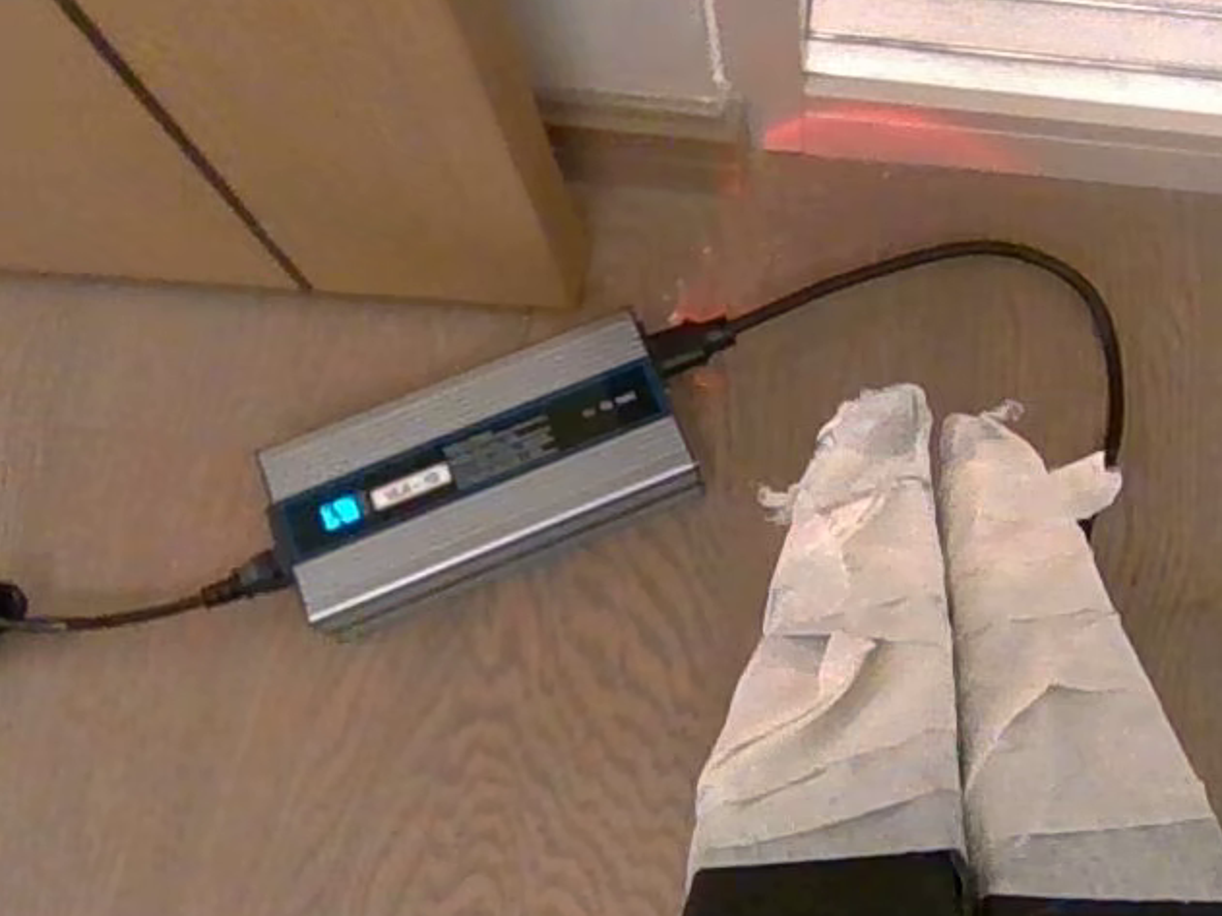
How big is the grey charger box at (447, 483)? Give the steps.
Actual span ≈ 22.8 cm
Endpoints: (279, 551), (666, 397)
Span in pixels = √((666 − 279)² + (551 − 397)²) = 417 px
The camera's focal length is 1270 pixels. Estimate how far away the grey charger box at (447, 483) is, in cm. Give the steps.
Distance from the camera = focal length × actual span / span in pixels = 1270 × 22.8 / 417 = 69.4 cm
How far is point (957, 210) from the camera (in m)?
0.82
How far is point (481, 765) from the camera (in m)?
0.72
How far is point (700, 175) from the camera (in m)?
0.82
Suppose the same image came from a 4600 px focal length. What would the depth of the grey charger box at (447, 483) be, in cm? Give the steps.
Distance from the camera = focal length × actual span / span in pixels = 4600 × 22.8 / 417 = 251.5 cm
